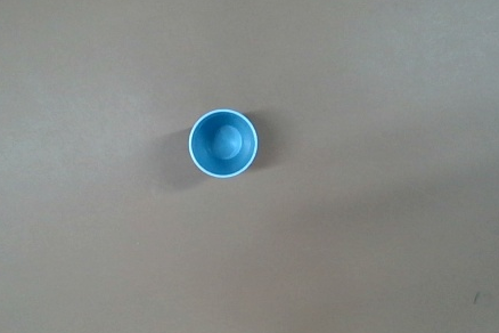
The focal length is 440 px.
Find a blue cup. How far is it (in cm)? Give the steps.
Pixel: (222, 140)
Edge pixels: (189, 143), (256, 143)
Apparent span = 256 - 189 = 67 px
Actual span ≈ 8.7 cm
Distance = focal length × actual span / apparent span = 440 × 8.7 / 67 = 57.1 cm
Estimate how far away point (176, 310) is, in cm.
64.7
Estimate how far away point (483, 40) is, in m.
0.583
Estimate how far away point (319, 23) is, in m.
0.581
